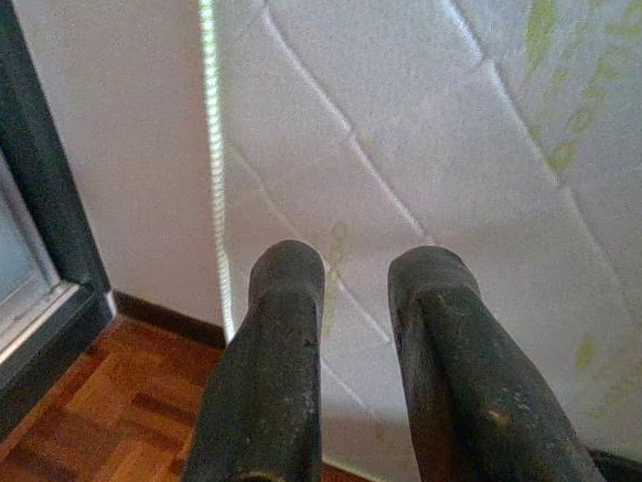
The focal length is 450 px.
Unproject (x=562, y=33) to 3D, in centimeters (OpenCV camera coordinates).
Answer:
(12.7, -10.9, 23.5)

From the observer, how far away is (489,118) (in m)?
0.28

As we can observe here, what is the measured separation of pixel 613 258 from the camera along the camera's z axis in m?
0.31

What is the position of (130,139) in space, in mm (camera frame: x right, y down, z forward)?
(-244, -130, 576)

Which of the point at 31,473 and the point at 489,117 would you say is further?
the point at 31,473

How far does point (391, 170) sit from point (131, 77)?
0.35 meters

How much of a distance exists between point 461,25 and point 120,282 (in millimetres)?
776

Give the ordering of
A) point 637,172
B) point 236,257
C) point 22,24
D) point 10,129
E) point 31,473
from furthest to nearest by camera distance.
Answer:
point 31,473 > point 10,129 > point 22,24 > point 236,257 > point 637,172

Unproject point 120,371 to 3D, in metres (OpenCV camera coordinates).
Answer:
(-0.372, 0.243, 0.830)

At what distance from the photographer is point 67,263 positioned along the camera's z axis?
2.634 feet

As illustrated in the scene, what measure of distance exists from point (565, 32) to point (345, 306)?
0.942ft

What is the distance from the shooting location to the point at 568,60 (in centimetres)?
24.1

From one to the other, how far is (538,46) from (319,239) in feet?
0.72

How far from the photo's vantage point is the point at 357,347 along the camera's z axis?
475mm

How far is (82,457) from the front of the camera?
71.9 centimetres

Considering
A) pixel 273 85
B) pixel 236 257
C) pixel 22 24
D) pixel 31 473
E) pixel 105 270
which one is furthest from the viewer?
pixel 105 270

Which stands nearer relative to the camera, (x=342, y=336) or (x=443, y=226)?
(x=443, y=226)

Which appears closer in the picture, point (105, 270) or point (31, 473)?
point (31, 473)

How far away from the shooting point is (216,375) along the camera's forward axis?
0.213 feet

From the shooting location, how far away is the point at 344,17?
0.875ft

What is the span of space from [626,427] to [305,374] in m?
0.47

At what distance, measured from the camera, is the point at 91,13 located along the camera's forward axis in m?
0.47

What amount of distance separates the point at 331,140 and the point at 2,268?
26.85 inches
